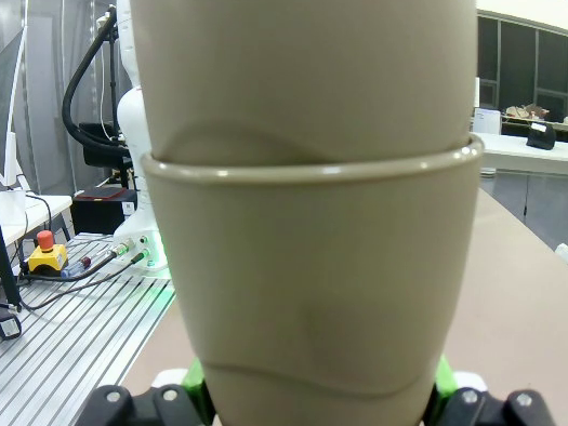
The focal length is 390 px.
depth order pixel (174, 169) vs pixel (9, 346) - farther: pixel (9, 346)
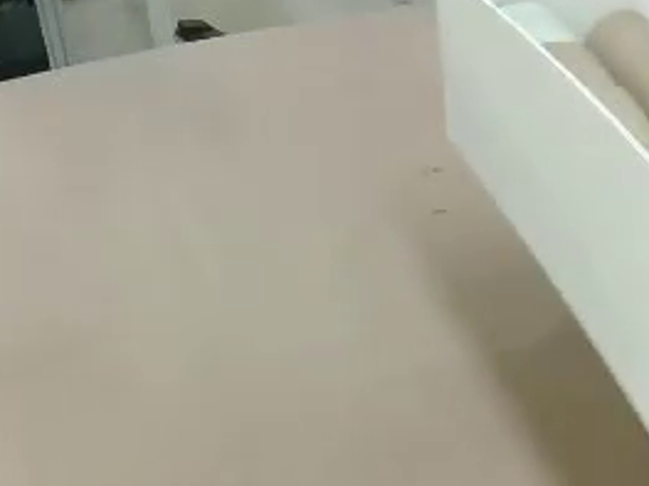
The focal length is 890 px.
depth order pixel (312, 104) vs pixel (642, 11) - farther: pixel (312, 104)
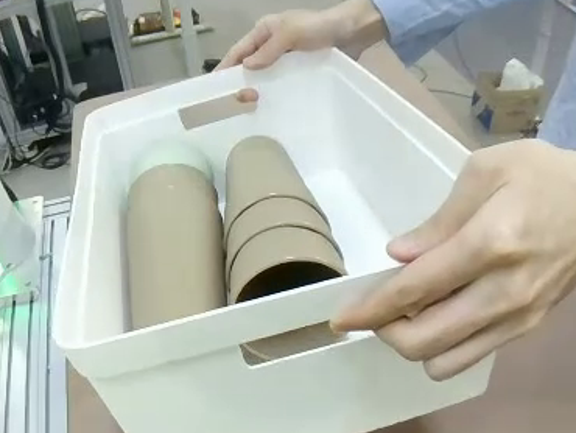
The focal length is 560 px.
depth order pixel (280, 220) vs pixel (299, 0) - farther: pixel (299, 0)
